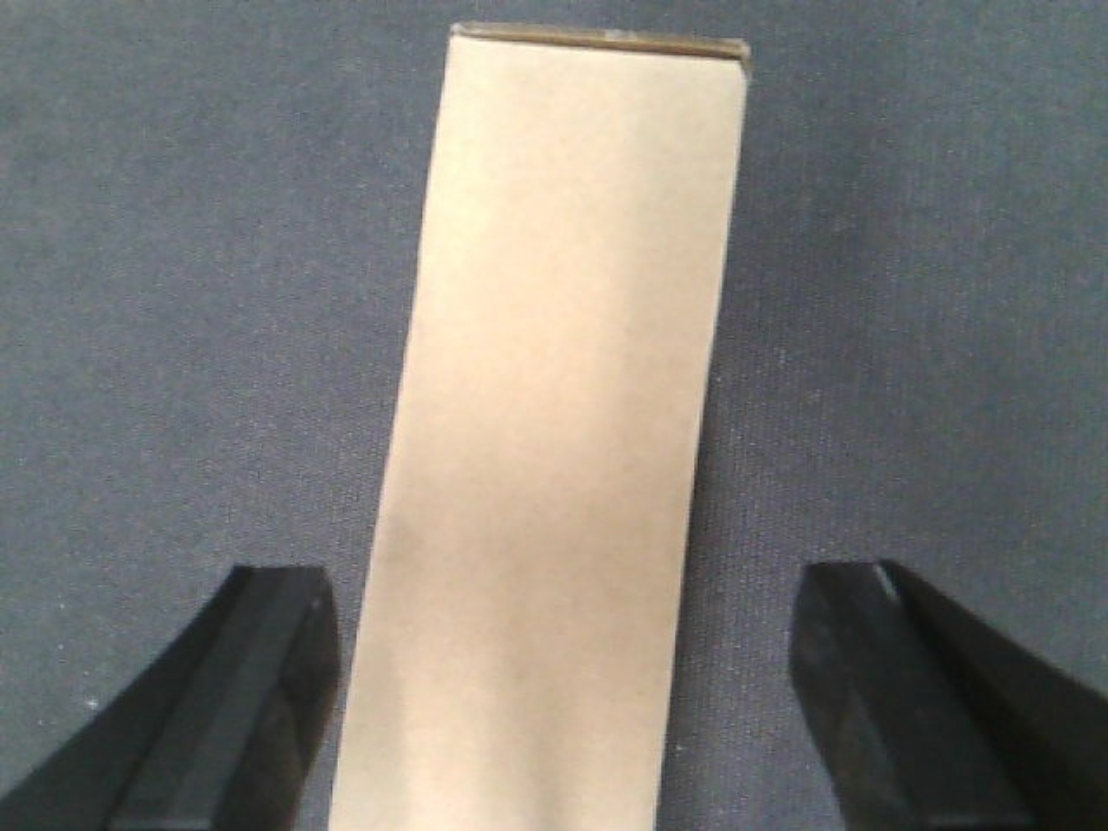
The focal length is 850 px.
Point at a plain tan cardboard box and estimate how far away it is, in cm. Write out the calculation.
Location: (513, 662)
Opposite edges: (397, 418), (693, 456)
Span in the image = √((693 - 397)² + (456 - 418)²) = 298 px
True span ≈ 4.8 cm
Distance = focal length · true span / span in the image = 850 · 4.8 / 298 = 13.7 cm
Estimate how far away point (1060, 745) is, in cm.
6.8
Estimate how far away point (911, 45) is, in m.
0.29
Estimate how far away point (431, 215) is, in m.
0.14
